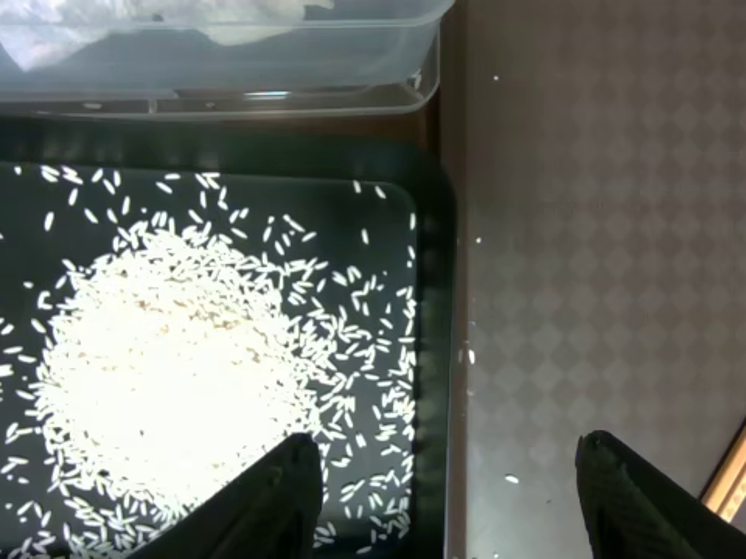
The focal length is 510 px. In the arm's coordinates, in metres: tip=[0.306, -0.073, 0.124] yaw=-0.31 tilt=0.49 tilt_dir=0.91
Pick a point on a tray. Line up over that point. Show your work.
Tray: at (432, 357)
Spot straight below the gripper: (389, 355)
Error right in the image ≈ 0.019 m
Error up in the image ≈ 0.000 m
Image right, in the arm's axes = (cos(yaw), sin(yaw)) = (cos(-0.31), sin(-0.31)) = (0.952, -0.305)
Image up, in the arm's axes = (-sin(yaw), cos(yaw)) = (0.305, 0.952)
Move = error right × image right + error up × image up = 0.019 × (0.952, -0.305) + 0.000 × (0.305, 0.952) = (0.018, -0.006) m
New position = tip + move = (0.306, -0.073) + (0.018, -0.006) = (0.324, -0.079) m
Distance to move = √(0.018² + (-0.006)²) = 0.019 m
Lined up to begin with (within 0.02 m)? 0.019 < 0.02, so yes
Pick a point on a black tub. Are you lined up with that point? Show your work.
Black tub: at (429, 311)
Spot straight below the gripper: (389, 355)
Error right in the image ≈ 0.018 m
Error up in the image ≈ 0.020 m
Image right, in the arm's axes = (cos(yaw), sin(yaw)) = (cos(-0.31), sin(-0.31)) = (0.952, -0.305)
Image up, in the arm's axes = (-sin(yaw), cos(yaw)) = (0.305, 0.952)
Move = error right × image right + error up × image up = 0.018 × (0.952, -0.305) + 0.020 × (0.305, 0.952) = (0.023, 0.014) m
New position = tip + move = (0.306, -0.073) + (0.023, 0.014) = (0.329, -0.059) m
Distance to move = √(0.023² + 0.014²) = 0.027 m
Lined up (within 0.02 m)? 0.027 ≥ 0.02, so no
